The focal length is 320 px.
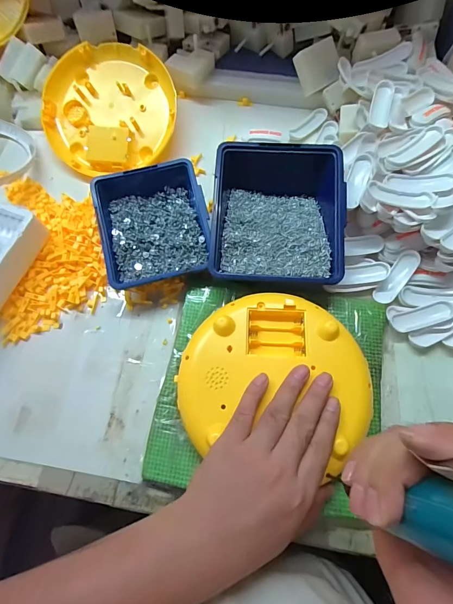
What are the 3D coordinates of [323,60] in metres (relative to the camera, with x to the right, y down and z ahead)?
(0.136, -0.337, 0.447)

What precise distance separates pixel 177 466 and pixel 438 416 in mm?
273

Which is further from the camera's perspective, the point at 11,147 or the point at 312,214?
the point at 11,147

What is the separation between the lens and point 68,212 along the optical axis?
0.424 meters

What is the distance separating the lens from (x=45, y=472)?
1.065 feet

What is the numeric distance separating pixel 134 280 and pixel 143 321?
5.2 cm

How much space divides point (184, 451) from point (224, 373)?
0.289 feet

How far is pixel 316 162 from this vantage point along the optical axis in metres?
0.405

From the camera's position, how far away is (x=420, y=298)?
0.371 m

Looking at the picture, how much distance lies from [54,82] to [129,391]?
438 mm

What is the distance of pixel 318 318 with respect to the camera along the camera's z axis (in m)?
0.316

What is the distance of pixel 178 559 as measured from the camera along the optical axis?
22.4 cm

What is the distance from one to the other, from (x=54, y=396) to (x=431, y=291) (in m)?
0.442

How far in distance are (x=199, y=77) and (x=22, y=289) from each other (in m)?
0.389

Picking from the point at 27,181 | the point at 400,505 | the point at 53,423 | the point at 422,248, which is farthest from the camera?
the point at 27,181

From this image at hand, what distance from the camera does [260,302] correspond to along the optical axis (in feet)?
1.075

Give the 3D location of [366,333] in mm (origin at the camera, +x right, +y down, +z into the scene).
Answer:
(154, 35, 352)

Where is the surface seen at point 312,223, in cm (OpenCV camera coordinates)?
(10.2, -9.3, 38.0)

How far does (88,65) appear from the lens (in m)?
0.462

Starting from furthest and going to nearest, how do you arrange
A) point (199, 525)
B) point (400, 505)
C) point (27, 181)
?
1. point (27, 181)
2. point (199, 525)
3. point (400, 505)

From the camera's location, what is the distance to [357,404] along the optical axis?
285 millimetres

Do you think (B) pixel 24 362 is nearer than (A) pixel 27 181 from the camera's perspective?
Yes

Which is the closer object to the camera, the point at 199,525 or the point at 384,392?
the point at 199,525
